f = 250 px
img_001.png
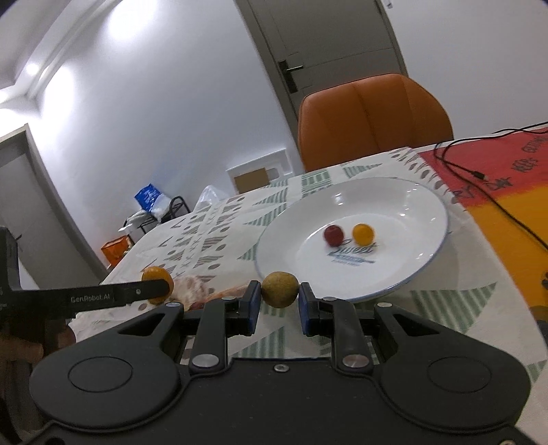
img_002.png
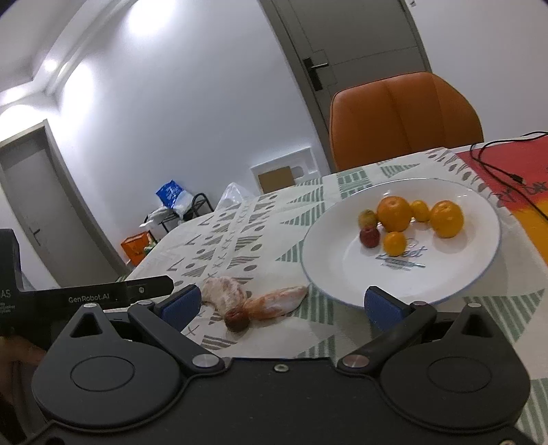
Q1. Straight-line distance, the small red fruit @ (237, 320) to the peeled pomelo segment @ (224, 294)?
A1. Around 5.3 cm, point to point.

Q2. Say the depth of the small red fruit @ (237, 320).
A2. Maybe 24.2 cm.

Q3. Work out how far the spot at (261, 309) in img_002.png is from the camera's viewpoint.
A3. Somewhere near 24.3 cm.

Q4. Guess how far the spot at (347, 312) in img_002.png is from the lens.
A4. About 21.4 cm from the camera.

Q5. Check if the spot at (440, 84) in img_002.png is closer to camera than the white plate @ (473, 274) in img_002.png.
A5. No.

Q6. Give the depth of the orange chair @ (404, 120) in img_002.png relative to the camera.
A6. Maybe 65.3 cm.

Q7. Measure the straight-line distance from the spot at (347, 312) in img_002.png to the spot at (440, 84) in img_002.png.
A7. It comes to 73.8 cm.

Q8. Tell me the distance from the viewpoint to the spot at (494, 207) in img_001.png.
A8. Approximately 23.2 cm.

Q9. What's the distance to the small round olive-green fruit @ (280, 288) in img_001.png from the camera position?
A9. Roughly 12.9 cm.

